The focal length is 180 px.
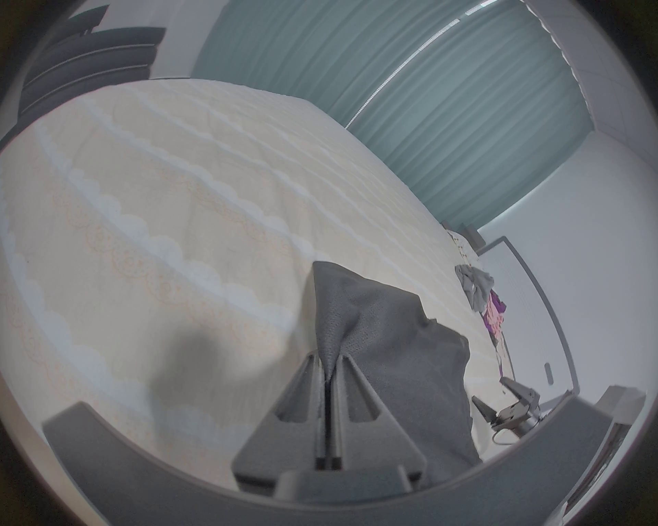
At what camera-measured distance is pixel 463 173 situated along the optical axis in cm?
125.7

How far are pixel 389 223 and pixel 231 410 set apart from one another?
390 mm

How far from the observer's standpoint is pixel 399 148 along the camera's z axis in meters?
1.26

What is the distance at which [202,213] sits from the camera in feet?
0.37

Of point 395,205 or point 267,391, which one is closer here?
point 267,391

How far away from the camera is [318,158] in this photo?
0.32m

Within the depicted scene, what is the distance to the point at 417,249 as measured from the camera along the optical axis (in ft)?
1.36

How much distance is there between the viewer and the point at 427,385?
15.1cm

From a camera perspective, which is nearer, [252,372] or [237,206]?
[252,372]

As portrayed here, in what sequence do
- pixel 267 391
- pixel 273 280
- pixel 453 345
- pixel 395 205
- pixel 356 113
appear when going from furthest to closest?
pixel 356 113, pixel 395 205, pixel 453 345, pixel 273 280, pixel 267 391

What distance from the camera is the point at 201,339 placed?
0.256 ft

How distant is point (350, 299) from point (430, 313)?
213mm

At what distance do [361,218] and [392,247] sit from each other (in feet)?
0.26

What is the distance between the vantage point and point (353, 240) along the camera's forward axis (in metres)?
0.23

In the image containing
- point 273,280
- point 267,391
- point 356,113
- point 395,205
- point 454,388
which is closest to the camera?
point 267,391

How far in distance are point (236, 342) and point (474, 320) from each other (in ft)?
2.41

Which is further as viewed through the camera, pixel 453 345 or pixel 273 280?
pixel 453 345

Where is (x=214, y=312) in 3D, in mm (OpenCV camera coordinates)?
(-66, 28, 90)

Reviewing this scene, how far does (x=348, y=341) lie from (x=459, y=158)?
5.967 feet

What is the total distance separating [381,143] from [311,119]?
3.195 feet

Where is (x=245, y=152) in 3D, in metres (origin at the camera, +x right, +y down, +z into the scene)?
(-0.102, -0.135, 0.184)

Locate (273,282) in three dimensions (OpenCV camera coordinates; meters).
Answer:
(-0.040, 0.014, 0.126)

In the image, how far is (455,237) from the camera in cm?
133.3
